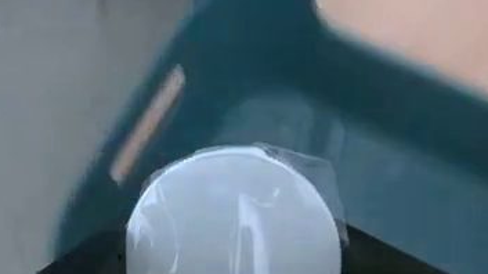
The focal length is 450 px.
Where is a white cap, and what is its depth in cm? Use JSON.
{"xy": [231, 240], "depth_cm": 9.0}
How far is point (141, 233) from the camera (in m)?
0.091
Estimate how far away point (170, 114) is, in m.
0.167
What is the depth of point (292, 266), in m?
0.088
